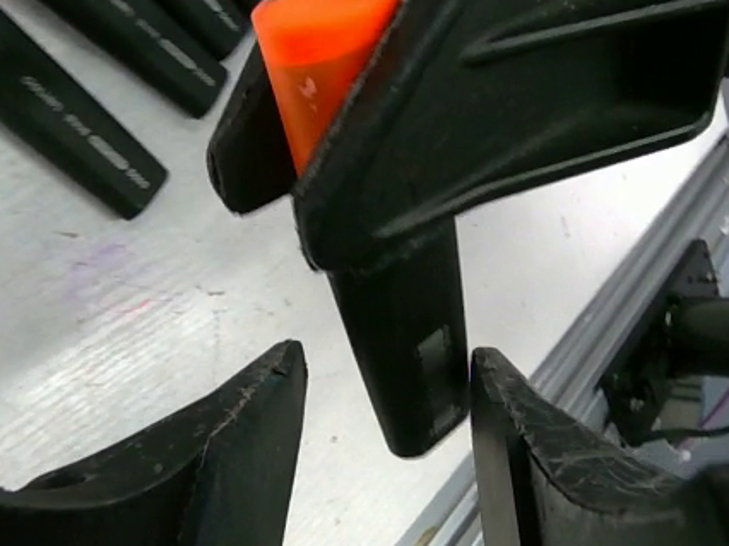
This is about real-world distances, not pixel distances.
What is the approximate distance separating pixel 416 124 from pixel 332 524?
0.823ft

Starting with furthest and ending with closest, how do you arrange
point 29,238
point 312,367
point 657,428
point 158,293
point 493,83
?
point 657,428, point 312,367, point 158,293, point 29,238, point 493,83

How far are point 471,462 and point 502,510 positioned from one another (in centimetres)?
27.5

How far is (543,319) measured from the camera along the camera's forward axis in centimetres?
41.0

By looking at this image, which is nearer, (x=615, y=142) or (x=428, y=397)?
(x=615, y=142)

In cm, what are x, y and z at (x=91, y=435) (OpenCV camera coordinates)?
(-9.2, 5.5, 23.2)

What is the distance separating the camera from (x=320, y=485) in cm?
29.5

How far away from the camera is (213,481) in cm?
8.8

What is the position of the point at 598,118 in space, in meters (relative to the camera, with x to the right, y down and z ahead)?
(0.039, -0.026, 0.110)

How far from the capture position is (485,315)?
374mm

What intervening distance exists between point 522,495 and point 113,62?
216 millimetres

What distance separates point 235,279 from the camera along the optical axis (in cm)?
27.0

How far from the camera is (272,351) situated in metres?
0.142

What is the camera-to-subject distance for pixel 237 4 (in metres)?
0.264

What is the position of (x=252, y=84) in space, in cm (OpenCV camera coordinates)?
(-1.5, -2.6, 9.3)

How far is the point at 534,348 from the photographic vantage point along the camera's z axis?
404mm

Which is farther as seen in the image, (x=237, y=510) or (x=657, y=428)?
(x=657, y=428)

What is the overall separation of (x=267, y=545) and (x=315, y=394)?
0.175 metres

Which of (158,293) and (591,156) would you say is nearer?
(591,156)

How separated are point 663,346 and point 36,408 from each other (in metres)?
0.432

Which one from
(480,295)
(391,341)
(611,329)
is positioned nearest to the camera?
(391,341)

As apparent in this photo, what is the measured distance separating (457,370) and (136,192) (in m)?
0.146

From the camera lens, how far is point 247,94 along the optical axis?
94 mm
